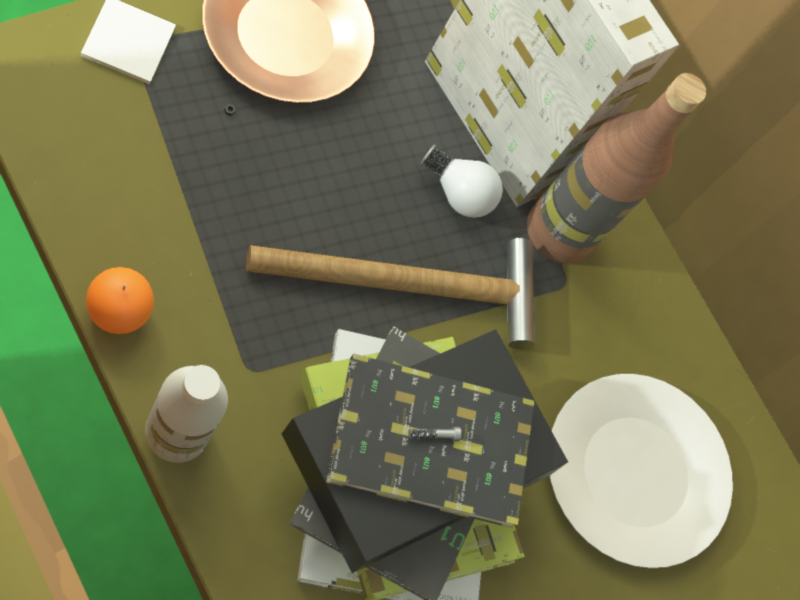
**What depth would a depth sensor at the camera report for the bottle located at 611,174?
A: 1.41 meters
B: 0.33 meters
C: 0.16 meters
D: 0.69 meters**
A

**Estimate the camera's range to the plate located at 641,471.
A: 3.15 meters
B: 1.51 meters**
B

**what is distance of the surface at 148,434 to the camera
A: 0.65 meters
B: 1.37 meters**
B

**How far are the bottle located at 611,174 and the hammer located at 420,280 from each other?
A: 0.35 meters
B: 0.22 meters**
B

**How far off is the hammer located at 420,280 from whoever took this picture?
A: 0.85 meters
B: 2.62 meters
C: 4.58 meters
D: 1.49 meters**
D

